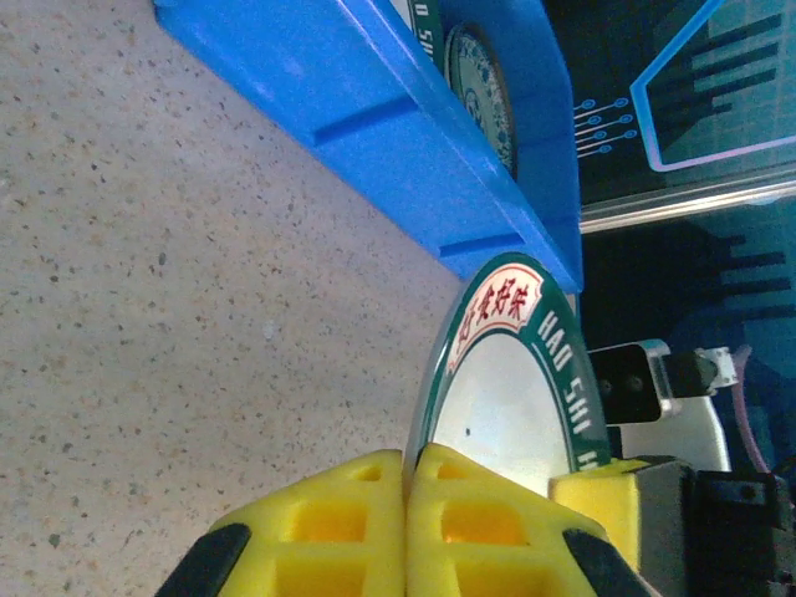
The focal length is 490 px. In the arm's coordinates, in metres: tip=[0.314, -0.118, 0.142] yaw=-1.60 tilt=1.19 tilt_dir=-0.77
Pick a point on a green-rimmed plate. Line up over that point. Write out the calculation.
Green-rimmed plate: at (510, 397)
Going straight down, the gripper lands at: (65, 455)
Error right in the image ≈ 0.081 m
Error up in the image ≈ 0.021 m
Image right, in the arm's axes = (cos(yaw), sin(yaw)) = (cos(-1.60), sin(-1.60)) = (-0.029, -1.000)
Image up, in the arm's axes = (-sin(yaw), cos(yaw)) = (1.000, -0.029)
Move = error right × image right + error up × image up = 0.081 × (-0.029, -1.000) + 0.021 × (1.000, -0.029) = (0.019, -0.082) m
New position = tip + move = (0.314, -0.118) + (0.019, -0.082) = (0.333, -0.200) m
Length of the move = √(0.019² + (-0.082)²) = 0.084 m
Lined up already (within 0.02 m)? 0.084 ≥ 0.02, so no
